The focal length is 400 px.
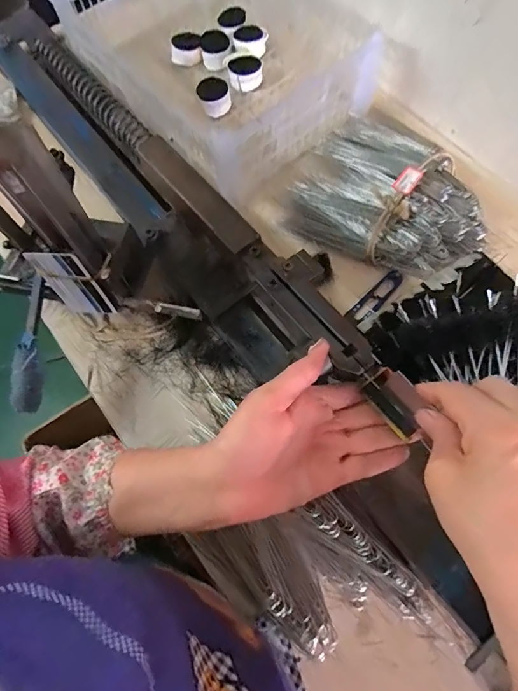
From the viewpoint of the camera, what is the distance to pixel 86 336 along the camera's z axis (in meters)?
0.506

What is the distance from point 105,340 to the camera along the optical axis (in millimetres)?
498

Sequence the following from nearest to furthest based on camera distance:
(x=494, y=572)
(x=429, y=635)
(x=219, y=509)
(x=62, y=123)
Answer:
1. (x=494, y=572)
2. (x=219, y=509)
3. (x=429, y=635)
4. (x=62, y=123)

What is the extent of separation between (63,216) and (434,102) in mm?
517

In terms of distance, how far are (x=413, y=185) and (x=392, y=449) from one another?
34.6cm

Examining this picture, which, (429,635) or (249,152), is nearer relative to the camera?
(429,635)

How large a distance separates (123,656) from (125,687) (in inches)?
0.57

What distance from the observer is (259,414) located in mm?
265

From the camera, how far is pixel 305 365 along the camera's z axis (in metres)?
0.273

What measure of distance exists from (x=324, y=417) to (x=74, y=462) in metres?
0.192

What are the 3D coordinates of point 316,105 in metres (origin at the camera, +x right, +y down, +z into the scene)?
(0.075, -0.312, 0.525)

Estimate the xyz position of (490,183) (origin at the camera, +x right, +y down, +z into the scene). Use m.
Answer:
(0.312, -0.218, 0.545)

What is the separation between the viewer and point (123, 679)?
18.1 centimetres

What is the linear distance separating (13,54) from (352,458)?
764 mm

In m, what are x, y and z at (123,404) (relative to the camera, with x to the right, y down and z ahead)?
(-0.156, 0.068, 0.465)

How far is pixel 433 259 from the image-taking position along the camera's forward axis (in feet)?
1.624

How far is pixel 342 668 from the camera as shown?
0.376m

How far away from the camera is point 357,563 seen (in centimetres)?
39.2

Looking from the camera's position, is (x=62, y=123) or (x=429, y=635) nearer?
(x=429, y=635)

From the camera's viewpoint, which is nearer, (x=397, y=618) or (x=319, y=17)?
(x=397, y=618)

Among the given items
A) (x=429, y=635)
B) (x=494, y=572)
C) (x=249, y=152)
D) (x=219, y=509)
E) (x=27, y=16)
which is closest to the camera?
(x=494, y=572)

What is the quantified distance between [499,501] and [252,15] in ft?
2.401

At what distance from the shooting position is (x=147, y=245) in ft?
1.549
